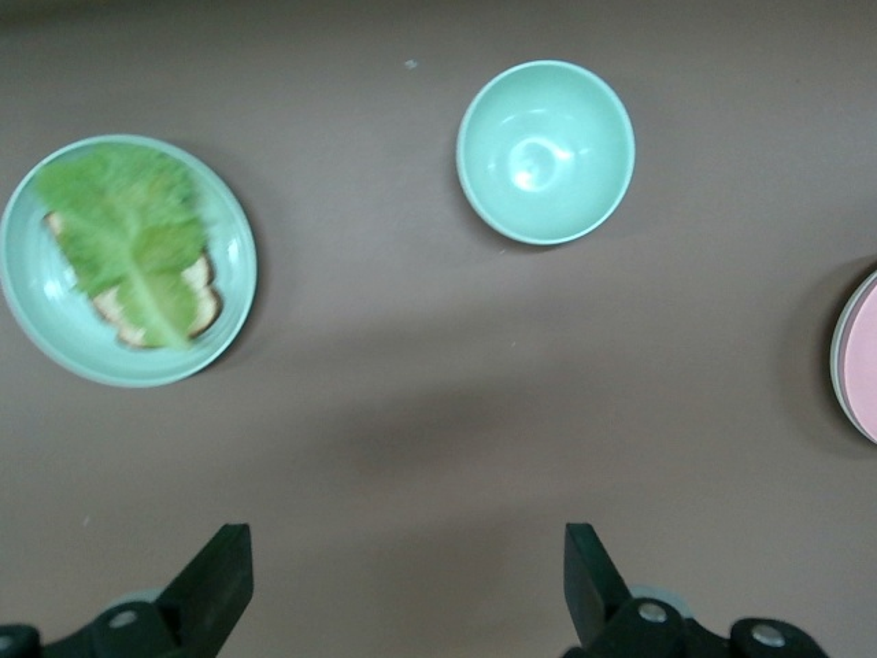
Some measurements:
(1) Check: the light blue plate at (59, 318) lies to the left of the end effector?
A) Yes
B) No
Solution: A) Yes
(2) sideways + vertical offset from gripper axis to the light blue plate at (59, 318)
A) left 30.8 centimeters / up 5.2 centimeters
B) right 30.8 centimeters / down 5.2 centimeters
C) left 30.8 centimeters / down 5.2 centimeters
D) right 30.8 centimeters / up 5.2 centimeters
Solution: A) left 30.8 centimeters / up 5.2 centimeters
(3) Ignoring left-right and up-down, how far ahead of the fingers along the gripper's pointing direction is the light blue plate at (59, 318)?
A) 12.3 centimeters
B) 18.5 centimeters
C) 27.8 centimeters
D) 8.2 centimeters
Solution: C) 27.8 centimeters
